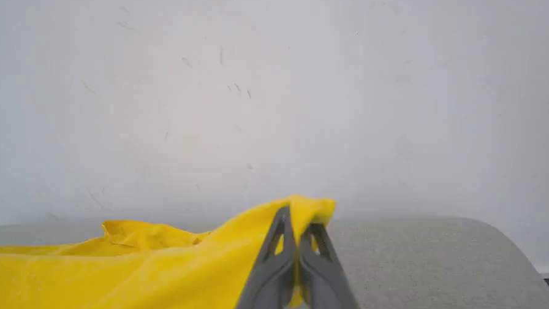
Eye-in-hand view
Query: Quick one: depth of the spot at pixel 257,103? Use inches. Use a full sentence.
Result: In camera coordinates, the spot at pixel 257,103 has a depth of 22.1 in.
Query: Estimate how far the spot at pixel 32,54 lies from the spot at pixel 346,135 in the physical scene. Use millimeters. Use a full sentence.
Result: distance from the spot at pixel 346,135 to the spot at pixel 32,54 is roughly 583 mm
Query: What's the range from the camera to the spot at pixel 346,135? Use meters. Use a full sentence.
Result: Measured from the camera, the spot at pixel 346,135 is 0.571 m away.
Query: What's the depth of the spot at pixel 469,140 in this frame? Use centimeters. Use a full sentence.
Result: The distance between the lens and the spot at pixel 469,140 is 54.6 cm.
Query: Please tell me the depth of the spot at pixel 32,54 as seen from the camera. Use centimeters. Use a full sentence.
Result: Relative to the camera, the spot at pixel 32,54 sits at a depth of 56.8 cm.
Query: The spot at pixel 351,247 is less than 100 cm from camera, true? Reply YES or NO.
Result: YES.
